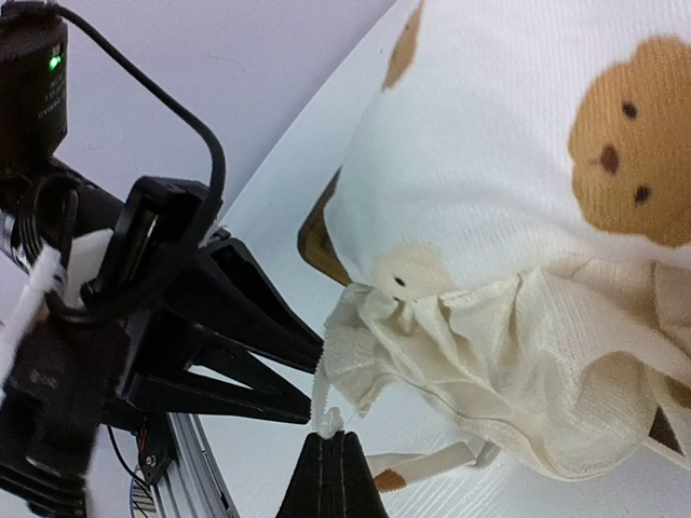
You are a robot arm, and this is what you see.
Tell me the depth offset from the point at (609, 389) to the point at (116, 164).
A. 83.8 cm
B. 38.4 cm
B.
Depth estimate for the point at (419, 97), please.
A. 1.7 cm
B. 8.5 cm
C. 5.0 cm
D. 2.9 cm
B.
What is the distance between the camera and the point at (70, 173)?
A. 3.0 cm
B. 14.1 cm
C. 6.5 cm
B.
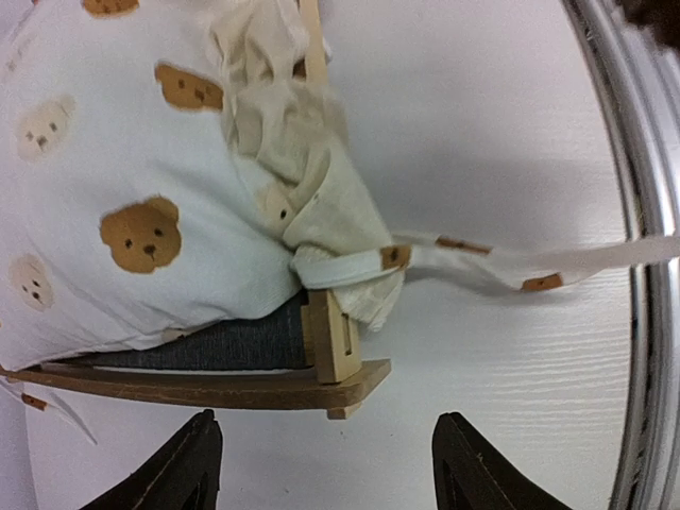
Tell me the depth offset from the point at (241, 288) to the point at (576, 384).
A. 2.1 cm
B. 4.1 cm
B.
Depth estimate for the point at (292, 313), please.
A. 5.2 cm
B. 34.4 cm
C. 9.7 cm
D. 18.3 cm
D.
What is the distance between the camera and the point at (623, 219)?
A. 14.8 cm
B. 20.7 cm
B.
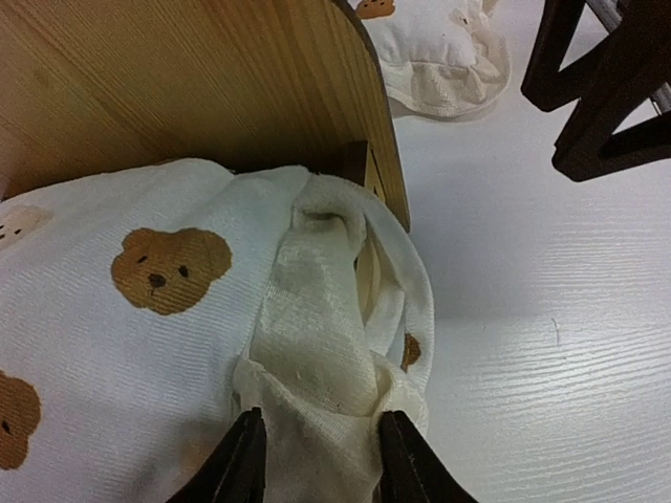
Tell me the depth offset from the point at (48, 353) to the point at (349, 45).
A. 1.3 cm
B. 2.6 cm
B.
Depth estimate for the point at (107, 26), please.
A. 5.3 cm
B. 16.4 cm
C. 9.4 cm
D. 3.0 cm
C.
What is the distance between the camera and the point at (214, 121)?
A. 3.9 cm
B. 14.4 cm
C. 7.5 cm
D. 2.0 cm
B.
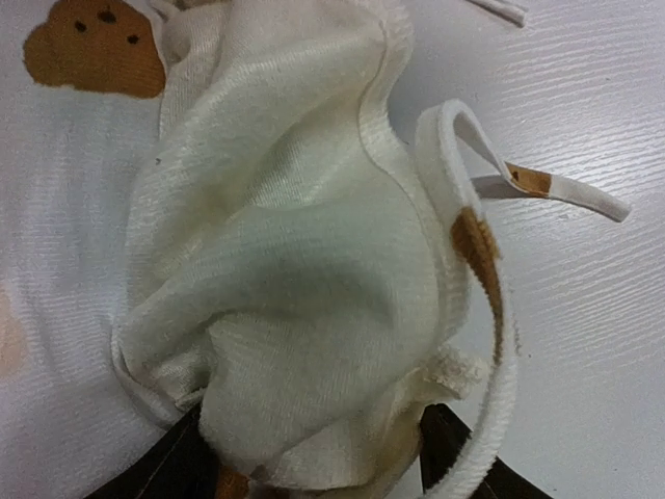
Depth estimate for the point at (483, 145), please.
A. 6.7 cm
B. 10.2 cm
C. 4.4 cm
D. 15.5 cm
D.
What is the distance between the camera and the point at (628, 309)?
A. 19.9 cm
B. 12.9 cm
B.
